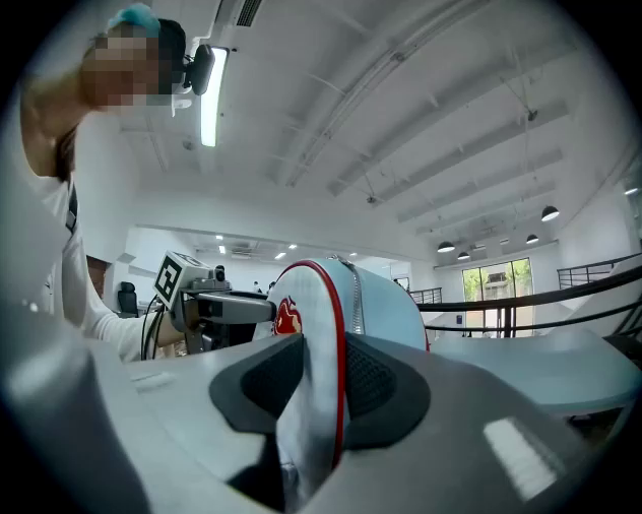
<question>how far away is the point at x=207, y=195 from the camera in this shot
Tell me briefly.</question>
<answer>Looks like 2.53 metres.</answer>
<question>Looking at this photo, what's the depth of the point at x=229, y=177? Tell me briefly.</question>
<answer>The depth is 2.68 metres.</answer>
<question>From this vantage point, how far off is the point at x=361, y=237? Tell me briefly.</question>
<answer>Estimated at 4.02 metres.</answer>
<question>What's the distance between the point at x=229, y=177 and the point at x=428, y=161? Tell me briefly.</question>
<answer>It's about 4.02 metres.</answer>
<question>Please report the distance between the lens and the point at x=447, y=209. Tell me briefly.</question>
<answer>Roughly 3.52 metres from the viewpoint.</answer>
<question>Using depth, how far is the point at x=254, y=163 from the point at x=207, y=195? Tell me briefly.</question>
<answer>I get 1.13 metres.</answer>
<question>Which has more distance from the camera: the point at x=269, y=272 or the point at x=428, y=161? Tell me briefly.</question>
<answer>Probably the point at x=269, y=272.</answer>
